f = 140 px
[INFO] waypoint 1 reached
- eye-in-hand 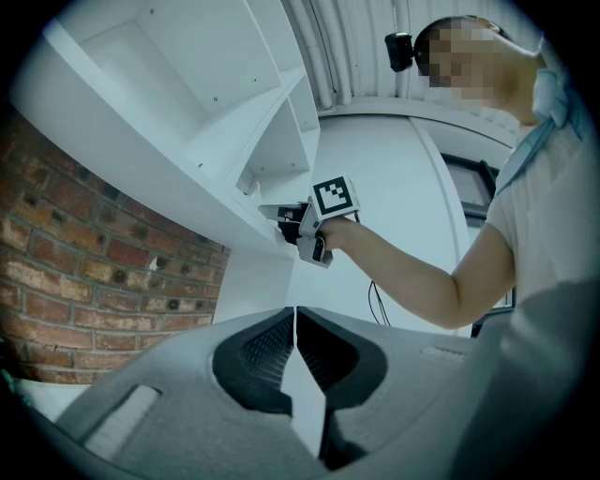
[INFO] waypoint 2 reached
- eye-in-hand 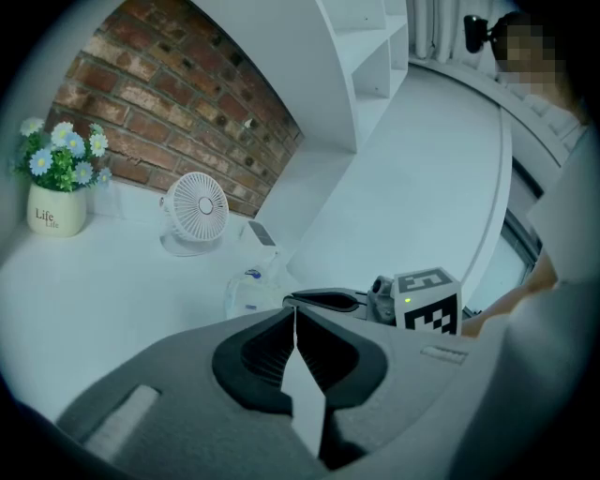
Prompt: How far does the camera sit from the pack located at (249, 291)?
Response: 6.2 inches

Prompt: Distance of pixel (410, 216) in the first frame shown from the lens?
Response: 24.7 inches

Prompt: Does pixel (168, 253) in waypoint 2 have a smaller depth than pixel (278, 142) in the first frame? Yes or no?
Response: Yes

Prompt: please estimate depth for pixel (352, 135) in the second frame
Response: 14.4 inches

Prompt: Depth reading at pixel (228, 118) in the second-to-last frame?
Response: 9.1 inches

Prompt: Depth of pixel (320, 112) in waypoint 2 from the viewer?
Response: 13.4 inches

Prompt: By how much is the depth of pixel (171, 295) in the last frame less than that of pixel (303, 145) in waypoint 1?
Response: 7.6 inches

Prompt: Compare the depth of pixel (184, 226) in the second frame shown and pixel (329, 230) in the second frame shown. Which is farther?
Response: Pixel (329, 230) in the second frame shown

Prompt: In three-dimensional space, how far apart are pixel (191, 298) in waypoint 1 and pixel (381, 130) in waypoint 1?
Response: 65.1 inches

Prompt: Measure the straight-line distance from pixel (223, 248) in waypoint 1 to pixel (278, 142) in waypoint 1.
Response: 17.0 inches

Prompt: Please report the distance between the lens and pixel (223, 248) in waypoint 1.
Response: 20.7 inches

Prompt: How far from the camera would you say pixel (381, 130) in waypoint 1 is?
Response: 36.8 inches

